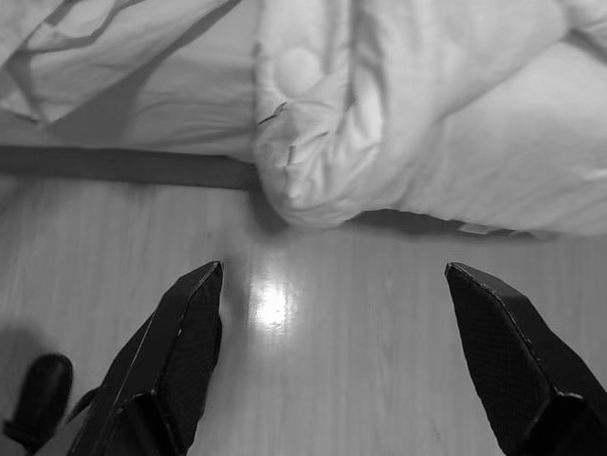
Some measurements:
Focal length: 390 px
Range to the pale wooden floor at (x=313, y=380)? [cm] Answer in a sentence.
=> Measured from the camera, the pale wooden floor at (x=313, y=380) is 68.7cm away.
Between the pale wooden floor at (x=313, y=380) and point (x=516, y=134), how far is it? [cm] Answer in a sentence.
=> distance from point (x=516, y=134) to the pale wooden floor at (x=313, y=380) is roughly 52.8cm
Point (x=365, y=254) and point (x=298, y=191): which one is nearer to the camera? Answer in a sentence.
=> Between point (x=365, y=254) and point (x=298, y=191), the one that comes first in depth is point (x=298, y=191).
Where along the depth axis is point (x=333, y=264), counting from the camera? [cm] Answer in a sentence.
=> The camera is separated from point (x=333, y=264) by 72.0cm.
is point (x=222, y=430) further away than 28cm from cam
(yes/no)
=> yes
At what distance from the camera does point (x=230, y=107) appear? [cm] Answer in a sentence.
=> The camera's distance to point (x=230, y=107) comes out to 34.9cm.
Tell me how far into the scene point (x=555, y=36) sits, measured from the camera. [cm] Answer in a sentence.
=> The depth of point (x=555, y=36) is 32.0cm.
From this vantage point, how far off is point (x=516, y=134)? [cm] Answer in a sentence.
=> The camera depth at point (x=516, y=134) is 34.1cm.
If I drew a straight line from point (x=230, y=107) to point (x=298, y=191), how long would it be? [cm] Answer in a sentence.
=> The estimated distance from point (x=298, y=191) to point (x=230, y=107) is 13.3cm.
